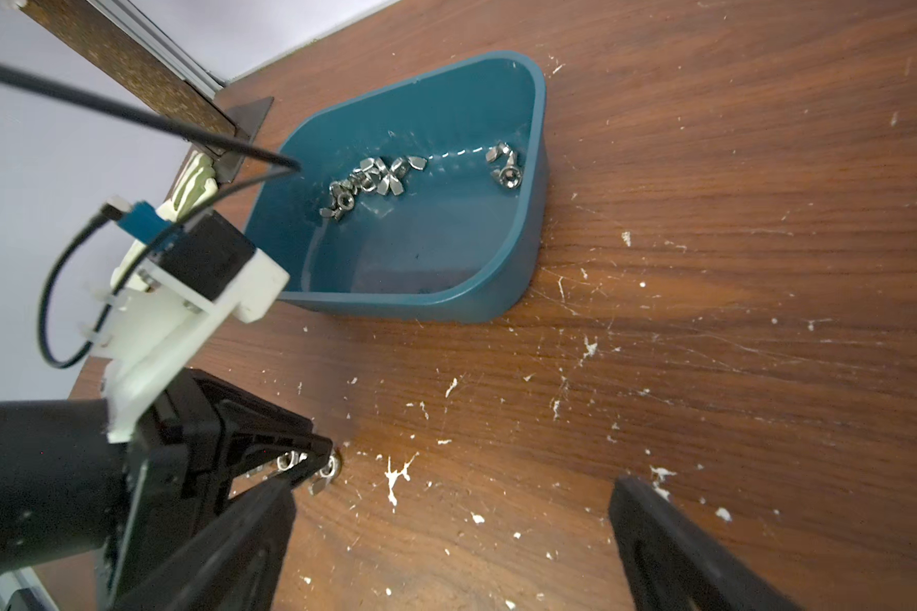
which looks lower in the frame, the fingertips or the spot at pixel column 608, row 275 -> The fingertips.
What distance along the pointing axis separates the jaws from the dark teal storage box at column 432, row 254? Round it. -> 0.20 m forward.
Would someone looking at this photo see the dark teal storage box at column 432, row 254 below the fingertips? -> No.
